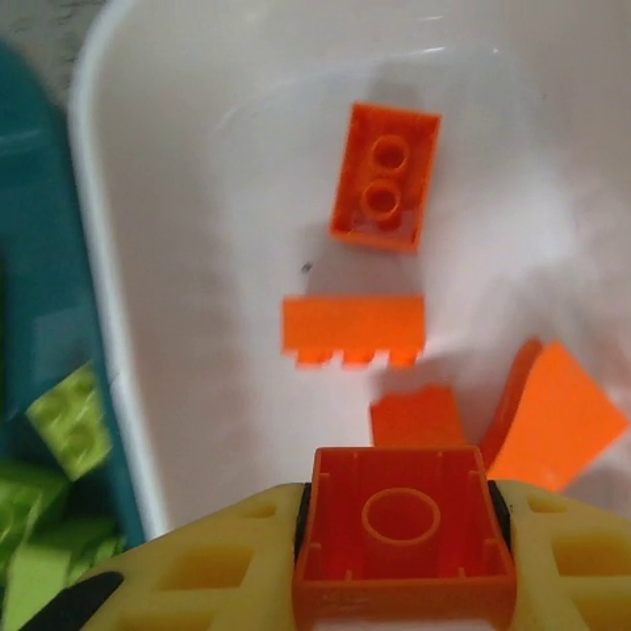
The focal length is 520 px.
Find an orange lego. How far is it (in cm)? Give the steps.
Location: (392, 143)
Edges: (372, 247), (397, 110)
Size in the image = √((397 − 372)² + (247 − 110)²) = 139 px
Physical size ≈ 4.9 cm
Distance = focal length × physical size / size in the image = 520 × 4.9 / 139 = 18.3 cm
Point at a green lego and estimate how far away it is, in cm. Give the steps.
Location: (67, 414)
Edges: (56, 387), (106, 459)
Size in the image = √((106 − 56)² + (459 − 387)²) = 88 px
Physical size ≈ 3.3 cm
Distance = focal length × physical size / size in the image = 520 × 3.3 / 88 = 19.5 cm
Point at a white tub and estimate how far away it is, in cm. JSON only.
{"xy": [210, 105], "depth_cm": 18.2}
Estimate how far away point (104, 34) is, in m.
0.141
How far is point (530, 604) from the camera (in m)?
0.062
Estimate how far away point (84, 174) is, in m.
0.142
